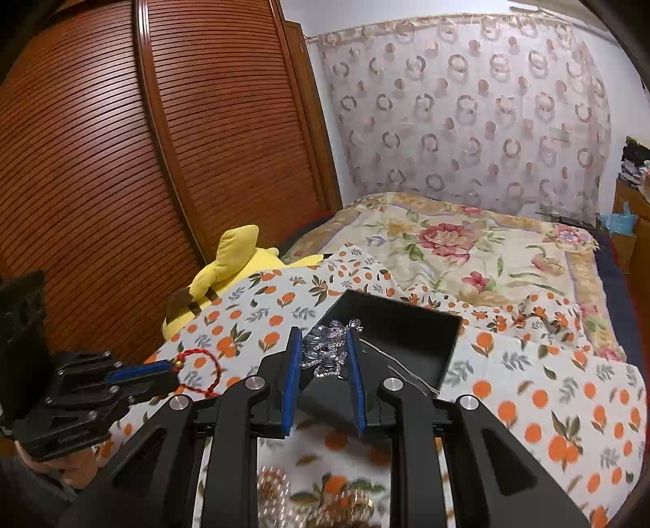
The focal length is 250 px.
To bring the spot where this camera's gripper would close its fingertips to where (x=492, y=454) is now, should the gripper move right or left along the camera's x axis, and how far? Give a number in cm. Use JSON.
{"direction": "right", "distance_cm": 4.8}

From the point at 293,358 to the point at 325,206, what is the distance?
1314mm

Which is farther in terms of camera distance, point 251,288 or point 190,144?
point 190,144

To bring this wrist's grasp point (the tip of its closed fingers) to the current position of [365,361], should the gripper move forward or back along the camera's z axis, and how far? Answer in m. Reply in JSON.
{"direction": "back", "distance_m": 0.036}

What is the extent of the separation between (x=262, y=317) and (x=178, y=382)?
0.690 ft

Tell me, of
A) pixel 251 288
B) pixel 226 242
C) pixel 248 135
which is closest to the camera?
pixel 251 288

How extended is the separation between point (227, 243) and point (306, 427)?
47.8cm

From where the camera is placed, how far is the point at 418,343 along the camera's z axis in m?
0.243

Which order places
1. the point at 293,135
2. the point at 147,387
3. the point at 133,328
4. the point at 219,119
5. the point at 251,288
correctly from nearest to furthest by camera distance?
the point at 147,387 → the point at 251,288 → the point at 133,328 → the point at 219,119 → the point at 293,135

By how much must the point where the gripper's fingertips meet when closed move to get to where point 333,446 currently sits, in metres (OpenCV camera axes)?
(0.008, 0.118, 0.056)

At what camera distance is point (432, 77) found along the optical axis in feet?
4.133

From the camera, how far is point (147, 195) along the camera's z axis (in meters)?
0.639

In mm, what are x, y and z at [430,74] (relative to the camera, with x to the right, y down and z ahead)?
(770, -1442, 1256)

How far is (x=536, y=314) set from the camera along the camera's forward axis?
1.319ft

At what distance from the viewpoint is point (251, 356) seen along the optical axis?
0.297m

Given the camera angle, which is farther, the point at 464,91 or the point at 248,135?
the point at 464,91

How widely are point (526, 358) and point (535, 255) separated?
81.6 cm

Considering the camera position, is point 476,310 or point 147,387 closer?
point 147,387

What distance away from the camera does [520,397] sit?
0.538ft

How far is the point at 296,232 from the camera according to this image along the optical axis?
45.71 inches

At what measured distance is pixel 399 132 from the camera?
5.535 ft

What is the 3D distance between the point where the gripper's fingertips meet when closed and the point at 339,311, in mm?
137

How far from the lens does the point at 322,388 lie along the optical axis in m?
0.222

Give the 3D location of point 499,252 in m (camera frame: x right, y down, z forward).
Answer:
(0.679, -0.086, 0.794)

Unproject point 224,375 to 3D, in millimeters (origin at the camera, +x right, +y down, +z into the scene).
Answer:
(-124, 126, 278)

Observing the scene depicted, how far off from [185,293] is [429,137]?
1880 mm

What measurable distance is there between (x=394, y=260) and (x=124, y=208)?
3.108 ft
